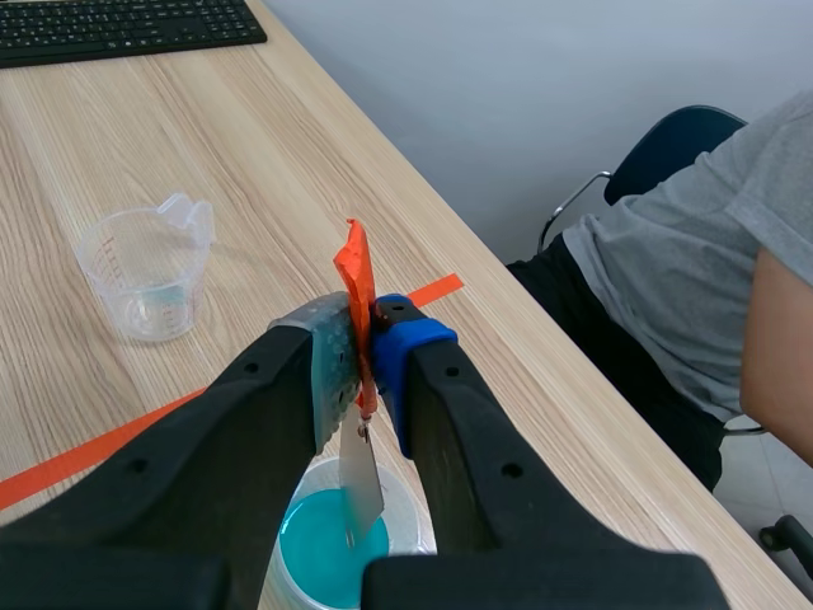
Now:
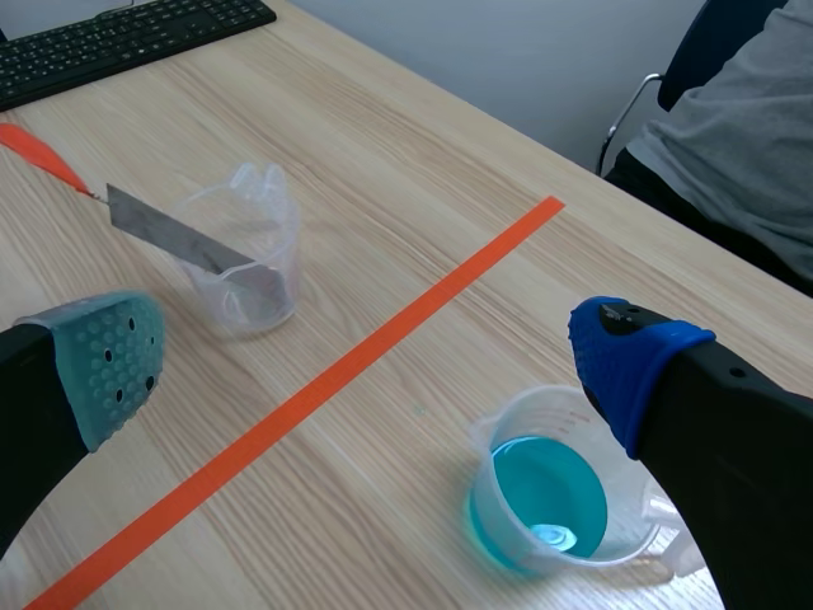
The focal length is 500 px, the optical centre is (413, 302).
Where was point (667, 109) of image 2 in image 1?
[610, 205]
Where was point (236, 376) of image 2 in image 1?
[118, 378]
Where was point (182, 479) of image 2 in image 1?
[39, 461]
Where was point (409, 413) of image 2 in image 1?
hidden
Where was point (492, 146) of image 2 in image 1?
[419, 215]
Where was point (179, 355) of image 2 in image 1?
[73, 348]
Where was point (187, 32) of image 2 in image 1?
[177, 35]
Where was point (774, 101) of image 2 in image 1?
[679, 232]
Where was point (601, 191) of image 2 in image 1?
[500, 279]
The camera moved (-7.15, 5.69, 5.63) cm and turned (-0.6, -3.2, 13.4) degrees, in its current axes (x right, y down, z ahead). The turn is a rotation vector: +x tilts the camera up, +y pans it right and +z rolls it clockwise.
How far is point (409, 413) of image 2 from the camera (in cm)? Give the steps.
Match in image 1: hidden, so can't triangulate
Depth by eye ≈ 35.9 cm
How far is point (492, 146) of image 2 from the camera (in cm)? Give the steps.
Match in image 1: (419, 215)
Lens distortion: small
Corrected for the turn = (419, 215) rotated by (0.6, 3.2, -13.4) degrees = (426, 207)
Disparity in x = 426 − 492 = -66 px
Pixels from centre = 426 − 413 = 13 px
Depth = (focal length × move right − pixels from centre × move ahead) ÷ disparity = (500 × (-7.15) − 13 × 5.63) ÷ (-66) = (-3575 − 73.19) ÷ (-66) = -3648.19 ÷ (-66) = 55.3 cm
